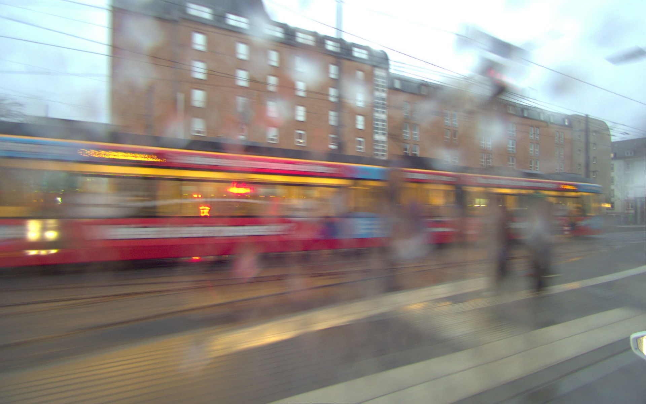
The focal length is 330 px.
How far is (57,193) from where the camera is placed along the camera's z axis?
740 centimetres

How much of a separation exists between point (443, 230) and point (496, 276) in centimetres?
743

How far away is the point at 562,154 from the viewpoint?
207ft

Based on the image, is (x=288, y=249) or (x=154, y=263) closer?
(x=154, y=263)

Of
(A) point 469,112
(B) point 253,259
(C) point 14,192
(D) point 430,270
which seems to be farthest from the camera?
(D) point 430,270

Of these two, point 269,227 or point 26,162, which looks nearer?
point 26,162

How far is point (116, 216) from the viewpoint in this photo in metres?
7.88

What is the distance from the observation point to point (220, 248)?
29.5 feet

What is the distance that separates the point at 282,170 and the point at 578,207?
1504 centimetres

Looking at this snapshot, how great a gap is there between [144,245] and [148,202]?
101cm

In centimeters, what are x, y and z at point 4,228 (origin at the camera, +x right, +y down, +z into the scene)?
(-676, 48, 697)

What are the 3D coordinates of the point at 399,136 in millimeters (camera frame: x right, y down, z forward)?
(10102, -8899, 44955)

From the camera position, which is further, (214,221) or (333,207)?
(333,207)

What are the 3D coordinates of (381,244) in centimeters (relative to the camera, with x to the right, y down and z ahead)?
(191, 134, 1142)

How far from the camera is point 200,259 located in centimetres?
875

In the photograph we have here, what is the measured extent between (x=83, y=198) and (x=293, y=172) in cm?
526

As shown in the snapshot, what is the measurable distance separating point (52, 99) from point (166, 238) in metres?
3.76

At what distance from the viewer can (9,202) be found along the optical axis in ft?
23.2

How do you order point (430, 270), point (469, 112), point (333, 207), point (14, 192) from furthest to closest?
point (430, 270)
point (333, 207)
point (14, 192)
point (469, 112)

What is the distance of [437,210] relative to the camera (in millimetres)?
12784

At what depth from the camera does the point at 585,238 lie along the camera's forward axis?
52.4 ft

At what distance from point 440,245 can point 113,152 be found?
1112cm

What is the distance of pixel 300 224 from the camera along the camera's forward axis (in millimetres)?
10100
